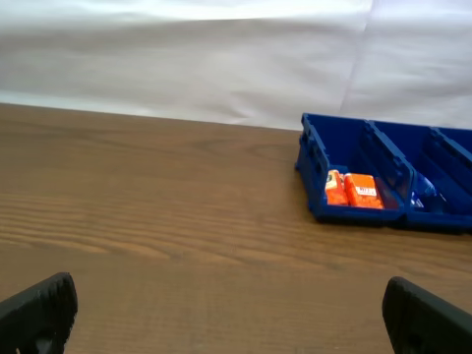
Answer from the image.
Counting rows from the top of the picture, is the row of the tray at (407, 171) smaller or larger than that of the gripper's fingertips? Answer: The row number is smaller for the tray at (407, 171).
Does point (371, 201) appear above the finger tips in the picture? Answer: Yes.
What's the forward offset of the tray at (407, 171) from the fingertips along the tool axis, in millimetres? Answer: I'd say 262 mm.
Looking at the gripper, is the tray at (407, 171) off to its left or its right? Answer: The tray at (407, 171)? right.
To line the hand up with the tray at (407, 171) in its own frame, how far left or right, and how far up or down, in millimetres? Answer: Shift 189 mm to the right and 78 mm down.
